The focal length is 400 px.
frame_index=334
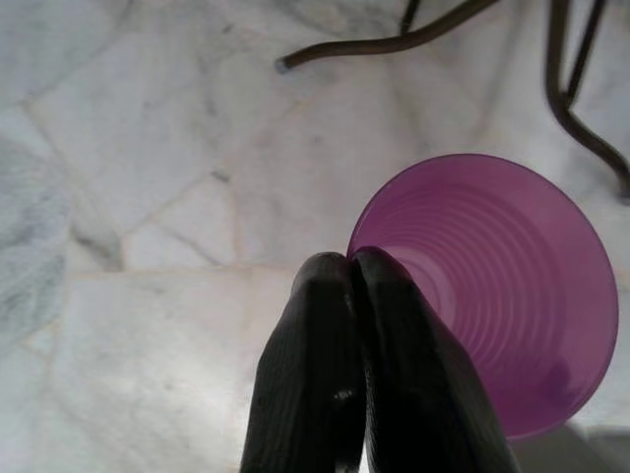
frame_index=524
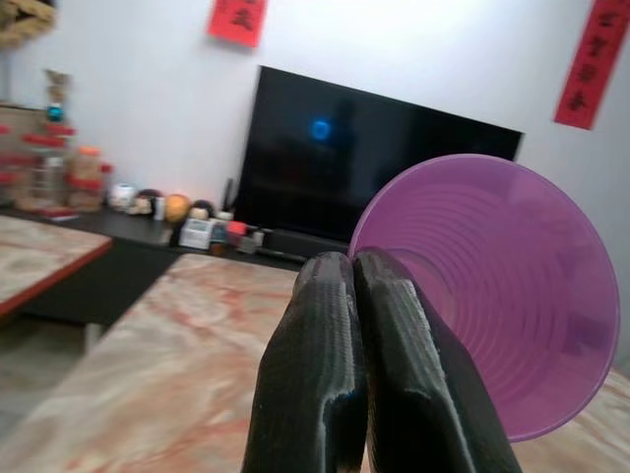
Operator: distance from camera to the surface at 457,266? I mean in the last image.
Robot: 15.5 centimeters
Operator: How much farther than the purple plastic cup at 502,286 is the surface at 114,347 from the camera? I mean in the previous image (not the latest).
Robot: 51.3 centimeters
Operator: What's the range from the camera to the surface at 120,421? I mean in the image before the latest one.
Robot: 64.7 centimeters
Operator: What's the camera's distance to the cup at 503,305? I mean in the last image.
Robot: 14.6 centimeters
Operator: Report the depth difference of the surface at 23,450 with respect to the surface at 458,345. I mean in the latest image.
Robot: 26.9 centimeters
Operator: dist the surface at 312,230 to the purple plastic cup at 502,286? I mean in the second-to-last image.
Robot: 53.9 centimeters
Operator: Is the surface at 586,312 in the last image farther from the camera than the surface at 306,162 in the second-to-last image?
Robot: no
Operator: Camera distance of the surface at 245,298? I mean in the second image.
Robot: 74.1 centimeters
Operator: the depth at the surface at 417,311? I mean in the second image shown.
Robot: 6.7 centimeters
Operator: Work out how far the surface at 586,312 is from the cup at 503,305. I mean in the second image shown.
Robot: 3.1 centimeters
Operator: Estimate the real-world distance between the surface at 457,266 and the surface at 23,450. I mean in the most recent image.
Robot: 38.5 centimeters
